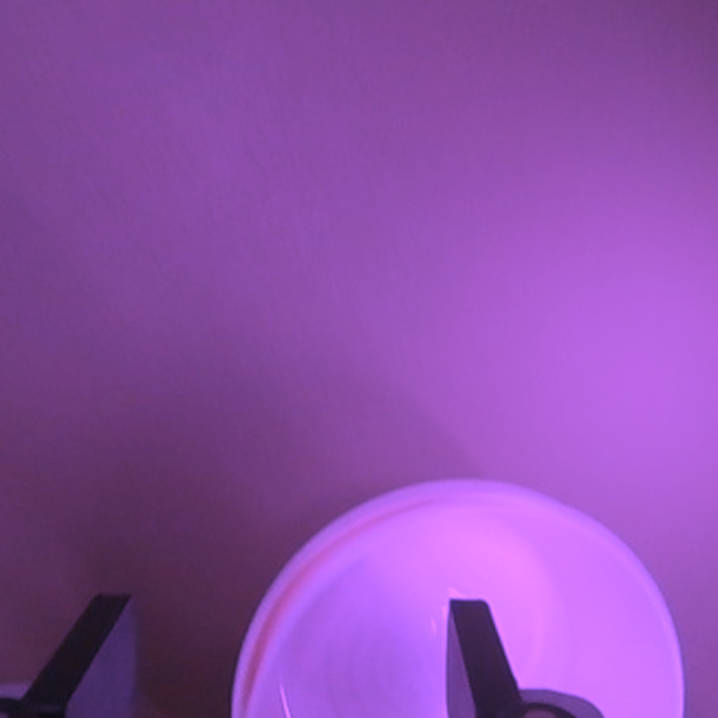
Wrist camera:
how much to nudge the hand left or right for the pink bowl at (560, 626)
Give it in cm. That's 7.5 cm right.
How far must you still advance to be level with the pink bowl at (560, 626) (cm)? Something like 8.6 cm.
